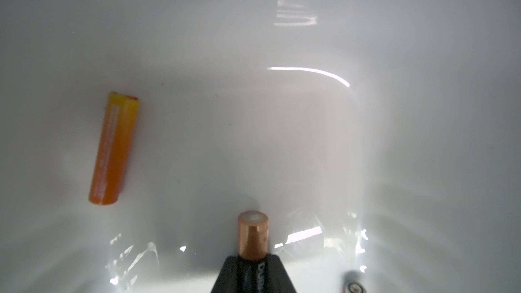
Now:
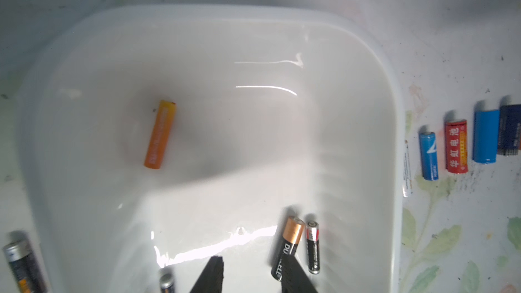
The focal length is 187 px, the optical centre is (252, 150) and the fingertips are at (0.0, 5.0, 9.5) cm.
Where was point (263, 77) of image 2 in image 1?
[285, 53]
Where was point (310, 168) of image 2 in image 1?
[360, 206]
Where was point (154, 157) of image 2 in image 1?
[102, 187]
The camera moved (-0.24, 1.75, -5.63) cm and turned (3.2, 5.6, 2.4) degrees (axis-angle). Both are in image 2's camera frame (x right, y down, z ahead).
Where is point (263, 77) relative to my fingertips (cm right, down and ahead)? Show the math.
Match in image 1: (285, 53)
Lens distortion: small
Without the rotation = (285, 53) rotated by (-3.2, -5.6, -2.4) degrees = (262, 66)
Shift in y = 66 - 77 = -11 px
Pixels from centre = 66 - 150 = -84 px
Depth = (focal length · move down - pixels from centre · move ahead) / shift = (187 · 1.75 - (-84) · (-5.63)) / (-11) = (327.25 - 472.92) / (-11) = -145.67 / (-11) = 13.2 cm
Right of the camera ≈ 0.7 cm
Down from the camera ≈ -4.8 cm
From the fingertips = (right, down, depth) - fingertips = (0.7, -4.8, 13.2) - (0.0, 5.0, 9.5) = (0.7, -9.8, 3.7) cm
Between the fingers? no
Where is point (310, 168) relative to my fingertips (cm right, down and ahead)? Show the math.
Match in image 1: (360, 206)
Lens distortion: small
Without the rotation = (360, 206) rotated by (-3.2, -5.6, -2.4) degrees = (341, 210)
Shift in y = 210 - 168 = 42 px
Pixels from centre = 210 - 150 = 60 px
Depth = (focal length · move down - pixels from centre · move ahead) / shift = (187 · 1.75 - 60 · (-5.63)) / 42 = (327.25 - (-337.8)) / 42 = 665.05 / 42 = 15.8 cm
Right of the camera = (x - centre x) · depth / focal length = (310 - 252) · 15.8 / 187 = 4.9 cm
Down from the camera = (y - centre y) · depth / focal length = (168 - 150) · 15.8 / 187 = 1.5 cm
From the fingertips = (right, down, depth) - fingertips = (4.9, 1.5, 15.8) - (0.0, 5.0, 9.5) = (4.9, -3.5, 6.3) cm
Between the fingers? no
